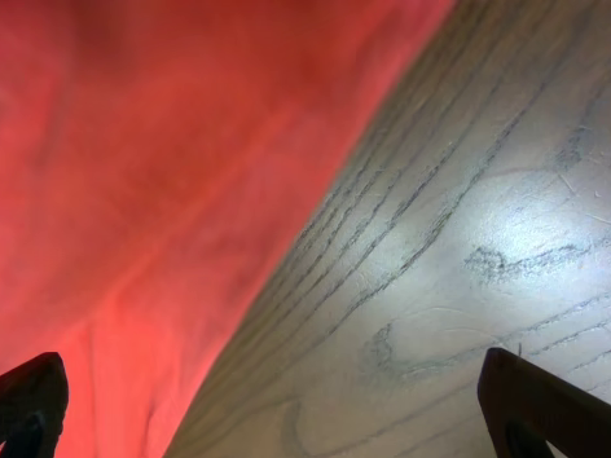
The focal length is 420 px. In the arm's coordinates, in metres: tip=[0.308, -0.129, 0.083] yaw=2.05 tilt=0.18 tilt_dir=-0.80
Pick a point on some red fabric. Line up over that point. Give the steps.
Red fabric: at (108, 140)
Where the gripper would land: (310, 210)
Offset right in the image ≈ -0.088 m
Offset up in the image ≈ 0.026 m
Image right, in the arm's axes = (cos(yaw), sin(yaw)) = (cos(2.05), sin(2.05)) = (-0.461, 0.887)
Image up, in the arm's axes = (-sin(yaw), cos(yaw)) = (-0.887, -0.461)
Move = offset right × image right + offset up × image up = -0.088 × (-0.461, 0.887) + 0.026 × (-0.887, -0.461) = (0.018, -0.090) m
Goal = tip + move = (0.308, -0.129) + (0.018, -0.090) = (0.326, -0.219) m
Distance to move = √(0.018² + (-0.090)²) = 0.092 m
Lined up already (within 0.02 m)? 0.092 ≥ 0.02, so no
